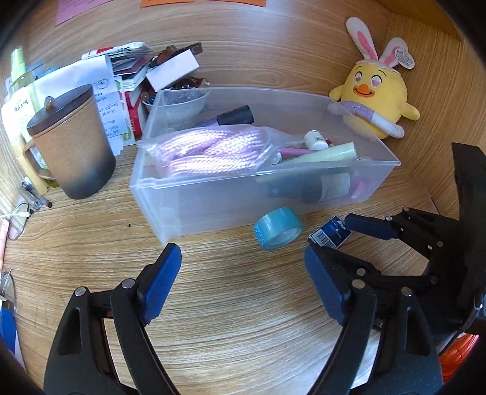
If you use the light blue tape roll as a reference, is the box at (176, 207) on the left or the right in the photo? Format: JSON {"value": "left"}
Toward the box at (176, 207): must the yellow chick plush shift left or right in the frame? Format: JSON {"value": "left"}
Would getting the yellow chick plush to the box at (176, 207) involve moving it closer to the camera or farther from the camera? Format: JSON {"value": "closer"}
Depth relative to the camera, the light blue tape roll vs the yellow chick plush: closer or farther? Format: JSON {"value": "closer"}
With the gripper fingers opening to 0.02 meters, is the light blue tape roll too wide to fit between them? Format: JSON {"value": true}
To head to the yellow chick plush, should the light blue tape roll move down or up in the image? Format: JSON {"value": "up"}
